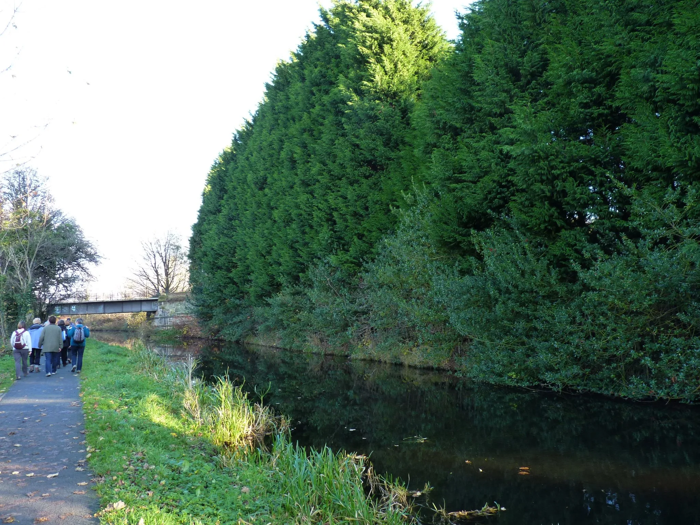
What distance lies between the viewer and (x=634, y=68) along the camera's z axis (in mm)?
10422

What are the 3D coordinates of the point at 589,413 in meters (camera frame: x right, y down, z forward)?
(4.96, 3.13, 10.37)

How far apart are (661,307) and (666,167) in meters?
2.81

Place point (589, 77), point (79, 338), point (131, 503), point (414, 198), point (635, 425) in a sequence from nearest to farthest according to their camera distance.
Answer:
point (131, 503) → point (635, 425) → point (589, 77) → point (79, 338) → point (414, 198)

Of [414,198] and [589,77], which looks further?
[414,198]

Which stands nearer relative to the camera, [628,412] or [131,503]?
[131,503]

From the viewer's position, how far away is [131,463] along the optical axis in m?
6.26

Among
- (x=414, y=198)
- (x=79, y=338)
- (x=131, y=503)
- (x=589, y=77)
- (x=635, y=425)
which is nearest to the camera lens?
(x=131, y=503)

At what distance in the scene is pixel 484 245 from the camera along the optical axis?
43.4 feet

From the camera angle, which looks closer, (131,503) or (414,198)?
(131,503)

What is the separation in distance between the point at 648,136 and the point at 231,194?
3182cm

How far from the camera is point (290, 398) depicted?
12820 mm

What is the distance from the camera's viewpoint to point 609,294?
10.2 metres

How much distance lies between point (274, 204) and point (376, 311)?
42.5 ft

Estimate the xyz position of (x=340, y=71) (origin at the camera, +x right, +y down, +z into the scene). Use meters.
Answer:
(-0.46, -9.65, 25.31)

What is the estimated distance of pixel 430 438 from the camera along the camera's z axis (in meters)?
8.89

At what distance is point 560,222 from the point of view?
1171cm

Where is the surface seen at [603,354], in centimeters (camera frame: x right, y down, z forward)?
(541, 196, 1067)

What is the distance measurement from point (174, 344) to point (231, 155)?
637 inches

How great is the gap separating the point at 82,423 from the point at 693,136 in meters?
11.7

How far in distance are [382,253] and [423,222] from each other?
3.08m

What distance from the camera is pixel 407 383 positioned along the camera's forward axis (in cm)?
1479

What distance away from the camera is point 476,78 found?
14.0 meters
